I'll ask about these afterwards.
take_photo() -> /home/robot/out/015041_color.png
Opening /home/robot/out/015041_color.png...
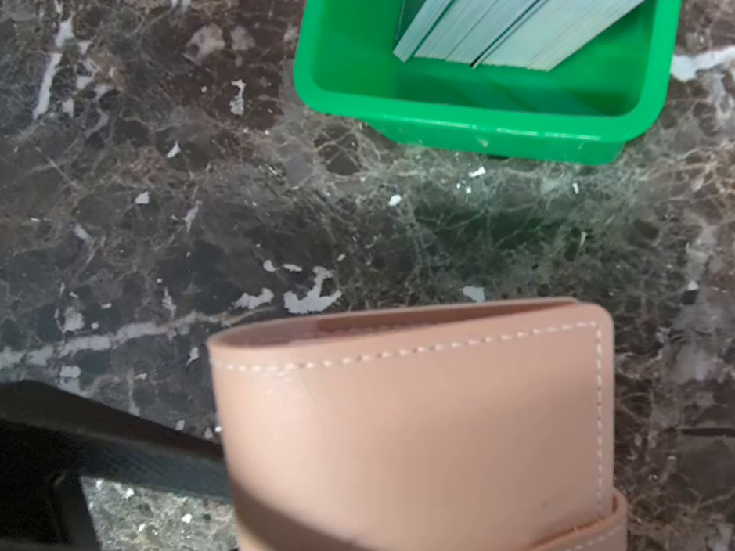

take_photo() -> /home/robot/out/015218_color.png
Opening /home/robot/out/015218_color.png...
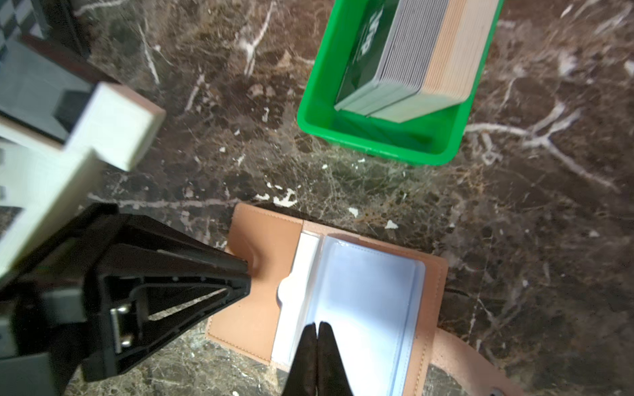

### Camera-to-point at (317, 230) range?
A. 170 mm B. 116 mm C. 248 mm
A.

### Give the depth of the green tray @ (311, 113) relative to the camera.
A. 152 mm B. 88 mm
A.

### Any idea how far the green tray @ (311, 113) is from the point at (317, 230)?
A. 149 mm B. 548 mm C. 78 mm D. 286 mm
C.

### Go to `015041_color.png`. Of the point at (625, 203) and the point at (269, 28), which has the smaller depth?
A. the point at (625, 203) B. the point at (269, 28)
A.

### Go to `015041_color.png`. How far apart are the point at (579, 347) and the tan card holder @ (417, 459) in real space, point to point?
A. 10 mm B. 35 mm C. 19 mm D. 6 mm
B.

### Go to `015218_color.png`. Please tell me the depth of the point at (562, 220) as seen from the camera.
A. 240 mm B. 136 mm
B.

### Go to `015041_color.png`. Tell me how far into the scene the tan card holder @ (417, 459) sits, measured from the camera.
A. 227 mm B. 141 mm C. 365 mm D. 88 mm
D.

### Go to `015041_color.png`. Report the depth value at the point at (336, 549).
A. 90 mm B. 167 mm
A.

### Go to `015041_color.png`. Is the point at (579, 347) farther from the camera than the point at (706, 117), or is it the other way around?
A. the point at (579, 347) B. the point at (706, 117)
B.

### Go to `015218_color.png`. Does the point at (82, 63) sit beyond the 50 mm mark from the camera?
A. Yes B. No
A.

